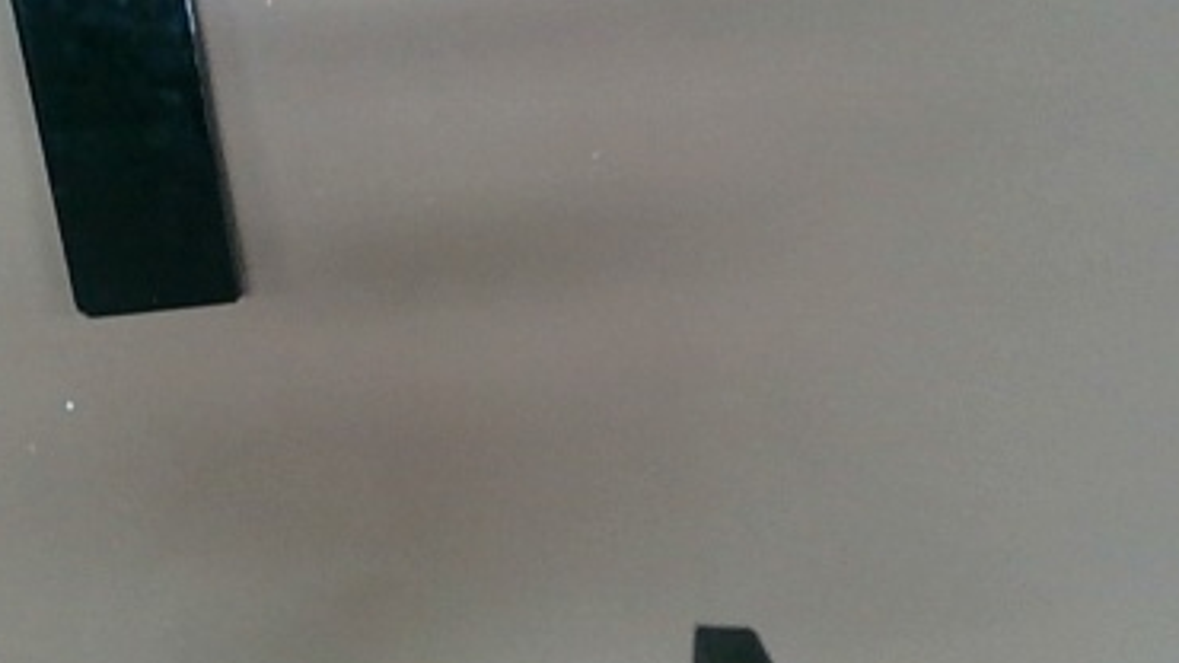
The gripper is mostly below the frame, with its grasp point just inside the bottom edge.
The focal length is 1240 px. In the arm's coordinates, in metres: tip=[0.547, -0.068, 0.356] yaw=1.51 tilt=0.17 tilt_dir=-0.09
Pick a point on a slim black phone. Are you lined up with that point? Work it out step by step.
Slim black phone: pixel (106, 7)
Going straight down, the gripper lands at: (391, 101)
Offset right in the picture: about -0.113 m
Offset up in the picture: about 0.040 m
Picture right, in the arm's axes = (cos(yaw), sin(yaw)) = (cos(1.51), sin(1.51)) = (0.061, 0.998)
Picture up, in the arm's axes = (-sin(yaw), cos(yaw)) = (-0.998, 0.061)
Move = offset right * picture right + offset up * picture up = -0.113 * (0.061, 0.998) + 0.040 * (-0.998, 0.061) = (-0.047, -0.110) m
Target = tip + move = (0.547, -0.068) + (-0.047, -0.110) = (0.500, -0.178) m
Distance to move = sqrt((-0.047)^2 + (-0.110)^2) = 0.120 m
Lined up (within 0.02 m)? 0.120 >= 0.02, so no
